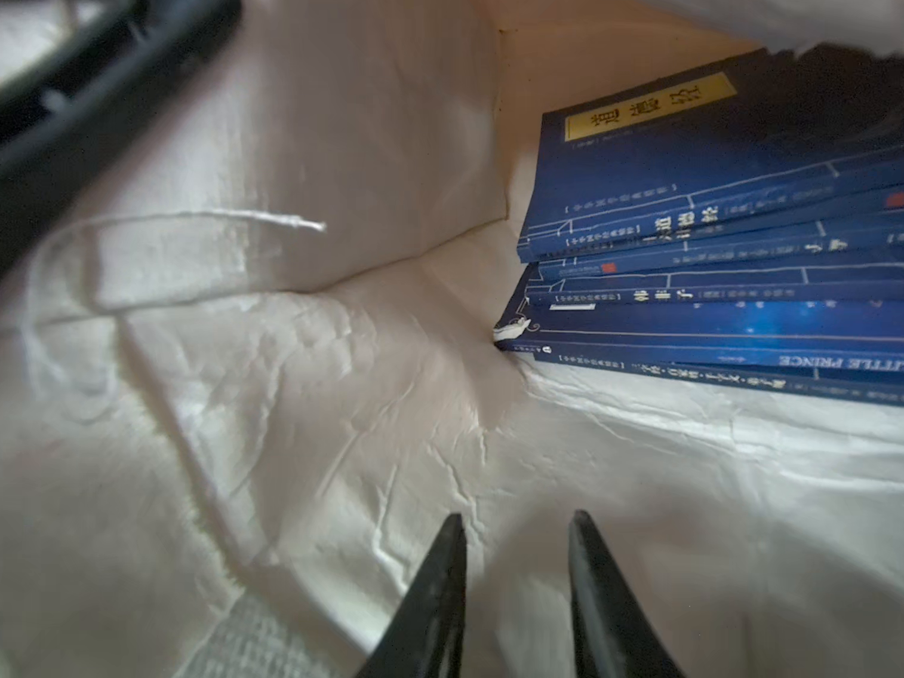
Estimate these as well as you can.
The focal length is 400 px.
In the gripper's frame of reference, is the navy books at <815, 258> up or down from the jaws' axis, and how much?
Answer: Go 4.2 cm up.
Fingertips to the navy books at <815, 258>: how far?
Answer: 13.3 cm in a straight line.
